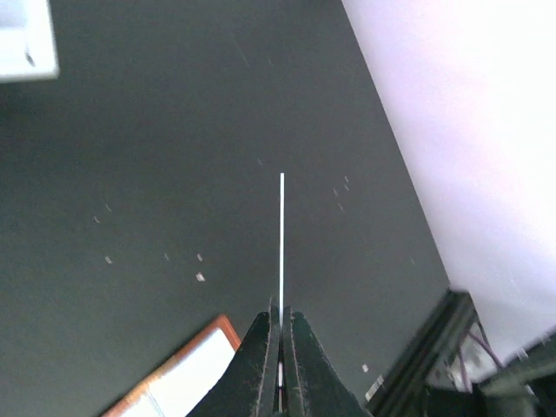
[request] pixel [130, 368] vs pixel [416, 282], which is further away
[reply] Pixel [416, 282]
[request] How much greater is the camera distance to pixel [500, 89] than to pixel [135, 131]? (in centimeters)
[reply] 29.0 centimeters
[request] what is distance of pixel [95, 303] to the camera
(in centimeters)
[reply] 24.4 centimeters
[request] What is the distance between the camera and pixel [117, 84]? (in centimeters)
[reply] 29.9 centimeters
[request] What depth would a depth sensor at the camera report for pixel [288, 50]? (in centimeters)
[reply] 49.5 centimeters
